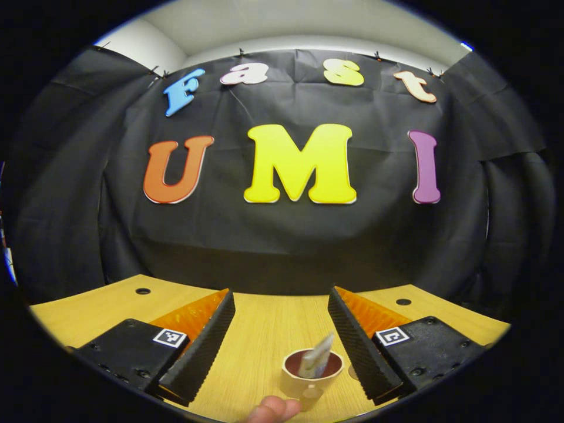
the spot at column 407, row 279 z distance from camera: 53 centimetres
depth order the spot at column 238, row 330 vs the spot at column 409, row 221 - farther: the spot at column 409, row 221
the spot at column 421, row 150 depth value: 51 centimetres
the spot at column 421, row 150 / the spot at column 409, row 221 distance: 31 centimetres
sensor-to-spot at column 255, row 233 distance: 56 centimetres
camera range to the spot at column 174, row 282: 56 centimetres
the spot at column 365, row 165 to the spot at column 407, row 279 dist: 49 centimetres
